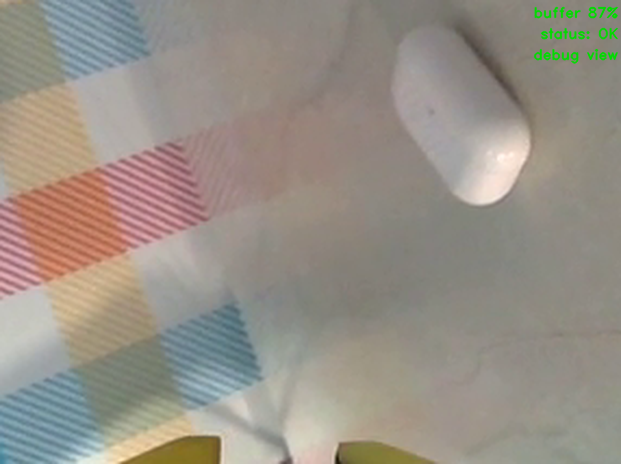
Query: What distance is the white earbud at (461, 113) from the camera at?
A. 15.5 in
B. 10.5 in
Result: B.
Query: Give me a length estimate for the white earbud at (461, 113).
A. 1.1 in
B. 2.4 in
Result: B.
